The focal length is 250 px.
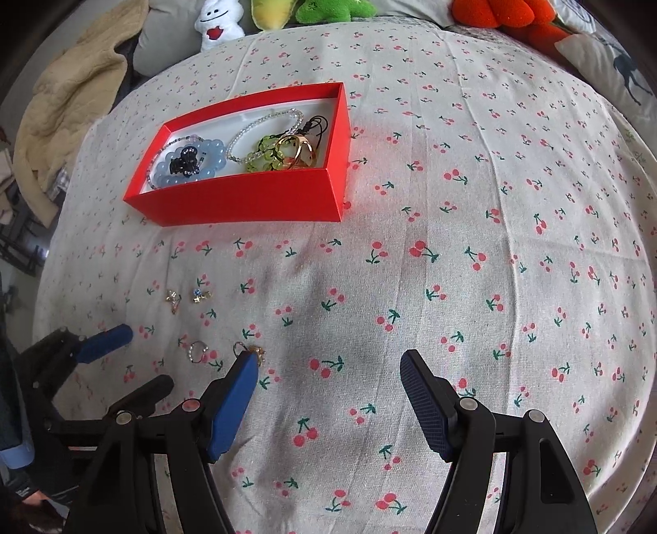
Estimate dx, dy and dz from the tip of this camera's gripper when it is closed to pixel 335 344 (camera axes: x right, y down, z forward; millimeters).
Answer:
(2, -6, 10)

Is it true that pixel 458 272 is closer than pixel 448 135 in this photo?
Yes

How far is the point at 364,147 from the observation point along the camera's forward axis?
0.184 meters

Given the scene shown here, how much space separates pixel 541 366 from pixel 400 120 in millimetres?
223

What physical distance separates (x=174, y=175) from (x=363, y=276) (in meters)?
0.167

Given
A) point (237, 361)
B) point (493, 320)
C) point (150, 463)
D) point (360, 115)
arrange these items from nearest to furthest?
point (150, 463) → point (237, 361) → point (493, 320) → point (360, 115)

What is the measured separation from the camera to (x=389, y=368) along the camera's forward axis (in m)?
0.131

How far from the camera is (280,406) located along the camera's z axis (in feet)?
0.439

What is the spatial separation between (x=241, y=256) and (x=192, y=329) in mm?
63

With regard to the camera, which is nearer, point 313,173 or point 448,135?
point 313,173

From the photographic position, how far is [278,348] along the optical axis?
0.147m

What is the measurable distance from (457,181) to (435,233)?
0.177ft

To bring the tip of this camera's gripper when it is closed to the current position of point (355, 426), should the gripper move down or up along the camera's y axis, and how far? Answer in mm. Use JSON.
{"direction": "down", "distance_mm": 38}

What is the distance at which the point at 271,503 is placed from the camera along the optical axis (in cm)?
10.6

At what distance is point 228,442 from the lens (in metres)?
0.070

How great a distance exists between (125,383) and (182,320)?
3.37 inches

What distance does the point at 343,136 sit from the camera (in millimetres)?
154

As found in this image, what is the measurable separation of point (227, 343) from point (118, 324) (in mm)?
128

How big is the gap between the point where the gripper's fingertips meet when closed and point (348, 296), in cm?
3.8

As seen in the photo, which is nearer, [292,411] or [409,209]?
[292,411]

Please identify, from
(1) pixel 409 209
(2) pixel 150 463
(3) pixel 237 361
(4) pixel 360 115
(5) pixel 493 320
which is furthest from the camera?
(4) pixel 360 115

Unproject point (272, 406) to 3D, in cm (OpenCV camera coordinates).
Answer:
(-3.4, 6.9, 13.4)

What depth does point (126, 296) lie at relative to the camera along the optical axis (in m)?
0.176

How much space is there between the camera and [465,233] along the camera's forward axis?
14.8 centimetres

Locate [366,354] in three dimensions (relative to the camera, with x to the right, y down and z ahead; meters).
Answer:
(0.020, 0.036, 0.135)

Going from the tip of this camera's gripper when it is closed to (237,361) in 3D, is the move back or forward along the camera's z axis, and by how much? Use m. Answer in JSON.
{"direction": "back", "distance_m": 0.026}

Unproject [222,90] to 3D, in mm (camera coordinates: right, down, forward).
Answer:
(-151, -281, 251)
